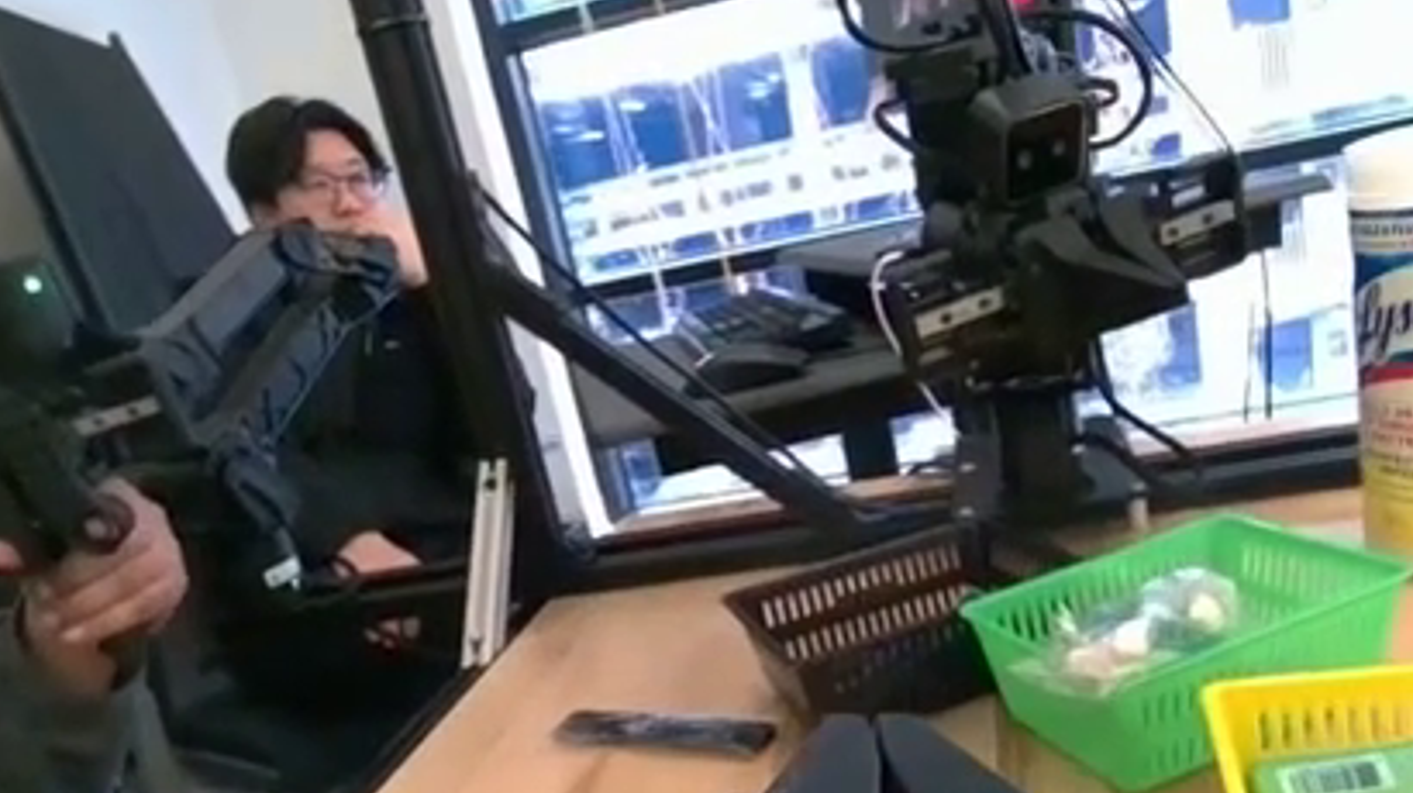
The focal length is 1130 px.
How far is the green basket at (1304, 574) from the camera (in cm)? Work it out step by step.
Actual size ≈ 17.0 cm
Edges: (1011, 712), (1408, 573)
Apparent size = √((1408 - 1011)² + (712 - 573)²) = 421 px
Depth = focal length · actual size / apparent size = 1130 · 17.0 / 421 = 45.6 cm
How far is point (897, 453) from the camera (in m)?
1.118
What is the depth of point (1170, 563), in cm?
53.4
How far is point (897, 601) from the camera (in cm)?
61.9
